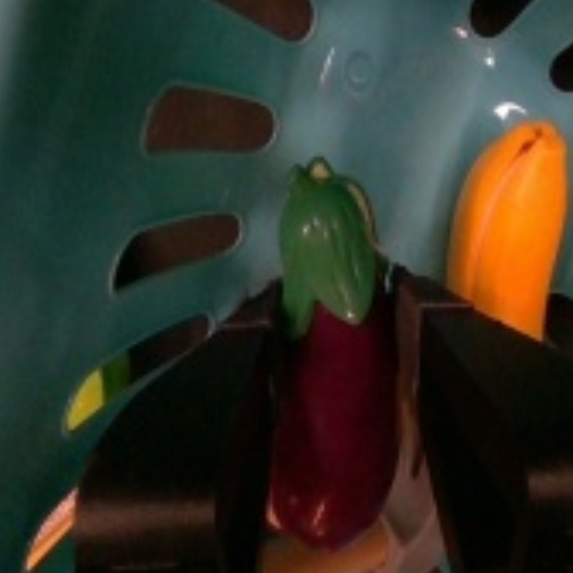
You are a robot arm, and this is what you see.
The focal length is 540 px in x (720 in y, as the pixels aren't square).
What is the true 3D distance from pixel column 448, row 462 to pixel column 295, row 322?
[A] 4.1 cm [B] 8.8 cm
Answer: [A] 4.1 cm
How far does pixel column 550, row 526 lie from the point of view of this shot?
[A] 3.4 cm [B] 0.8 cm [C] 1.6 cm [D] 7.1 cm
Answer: [D] 7.1 cm
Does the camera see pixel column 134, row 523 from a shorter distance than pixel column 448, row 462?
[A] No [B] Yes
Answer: [B] Yes
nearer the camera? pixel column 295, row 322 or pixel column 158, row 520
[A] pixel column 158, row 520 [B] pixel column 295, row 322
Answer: [A] pixel column 158, row 520
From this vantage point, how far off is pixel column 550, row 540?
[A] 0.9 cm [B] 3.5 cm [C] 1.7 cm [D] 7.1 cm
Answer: [D] 7.1 cm
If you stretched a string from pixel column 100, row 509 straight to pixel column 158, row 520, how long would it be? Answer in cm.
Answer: 0.8 cm
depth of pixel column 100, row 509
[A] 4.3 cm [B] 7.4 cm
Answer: [B] 7.4 cm
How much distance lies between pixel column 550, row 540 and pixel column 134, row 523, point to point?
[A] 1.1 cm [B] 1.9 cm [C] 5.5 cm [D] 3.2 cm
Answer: [C] 5.5 cm
